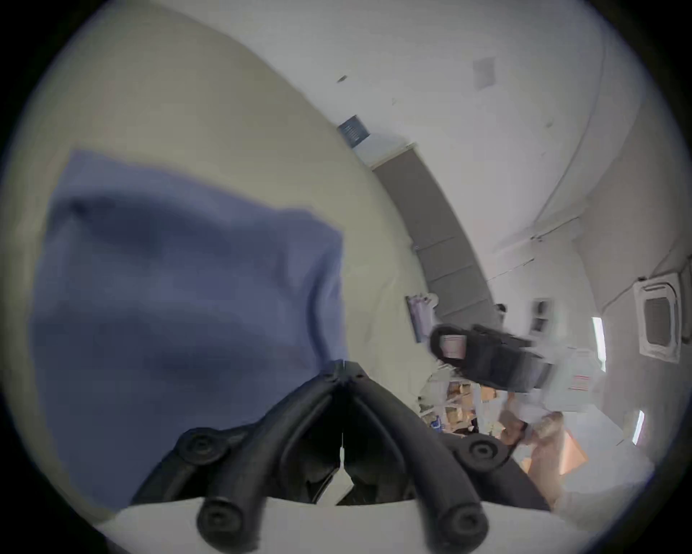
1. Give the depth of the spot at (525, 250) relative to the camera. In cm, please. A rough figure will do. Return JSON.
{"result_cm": 420}
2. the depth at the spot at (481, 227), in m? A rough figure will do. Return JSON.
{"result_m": 2.67}
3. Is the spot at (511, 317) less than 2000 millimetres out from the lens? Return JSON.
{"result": false}
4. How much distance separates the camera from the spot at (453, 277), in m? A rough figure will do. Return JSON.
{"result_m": 0.84}
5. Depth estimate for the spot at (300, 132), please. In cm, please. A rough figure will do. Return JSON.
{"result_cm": 38}
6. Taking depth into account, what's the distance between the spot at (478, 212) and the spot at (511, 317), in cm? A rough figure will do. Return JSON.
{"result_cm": 373}
